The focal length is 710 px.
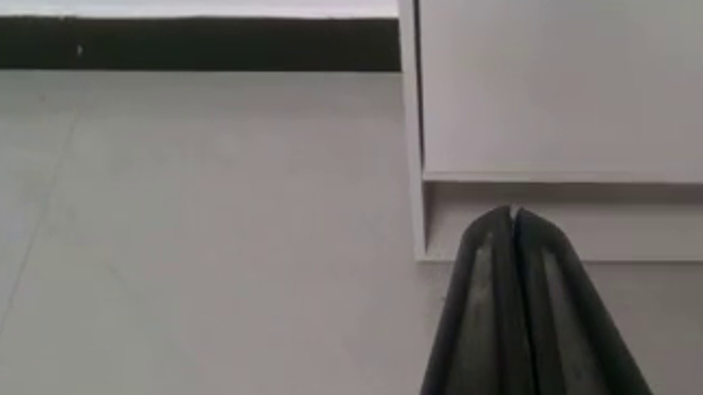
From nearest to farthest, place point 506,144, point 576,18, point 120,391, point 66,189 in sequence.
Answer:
point 576,18 → point 506,144 → point 120,391 → point 66,189

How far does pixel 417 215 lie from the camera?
0.545m

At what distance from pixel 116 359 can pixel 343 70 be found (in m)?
0.352

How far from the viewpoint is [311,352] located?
572 millimetres

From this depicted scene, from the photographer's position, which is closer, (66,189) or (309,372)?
(309,372)

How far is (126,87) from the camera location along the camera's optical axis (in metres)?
0.759

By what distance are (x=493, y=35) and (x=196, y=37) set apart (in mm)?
406

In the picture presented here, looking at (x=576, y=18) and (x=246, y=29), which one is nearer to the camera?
(x=576, y=18)

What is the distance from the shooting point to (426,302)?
1.933 ft

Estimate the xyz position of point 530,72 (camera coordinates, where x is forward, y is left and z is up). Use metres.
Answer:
(0.421, -0.107, 0.075)

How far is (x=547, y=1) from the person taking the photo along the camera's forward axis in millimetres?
381

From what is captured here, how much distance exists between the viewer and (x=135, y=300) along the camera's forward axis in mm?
617

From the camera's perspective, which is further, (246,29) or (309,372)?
(246,29)

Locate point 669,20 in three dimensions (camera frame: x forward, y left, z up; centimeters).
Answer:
(38.4, -17.8, 10.0)

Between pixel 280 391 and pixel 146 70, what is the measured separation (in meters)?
0.381

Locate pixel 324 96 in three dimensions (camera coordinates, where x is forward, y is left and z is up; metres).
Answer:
(0.731, 0.025, 0.099)

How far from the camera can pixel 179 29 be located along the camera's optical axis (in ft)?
2.380

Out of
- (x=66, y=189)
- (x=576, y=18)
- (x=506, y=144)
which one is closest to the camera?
(x=576, y=18)

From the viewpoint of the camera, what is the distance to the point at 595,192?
1.986ft

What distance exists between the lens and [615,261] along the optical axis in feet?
1.942

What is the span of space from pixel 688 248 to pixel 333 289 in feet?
1.015

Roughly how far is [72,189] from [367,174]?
0.269 metres

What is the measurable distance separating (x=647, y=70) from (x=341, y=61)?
0.378 metres
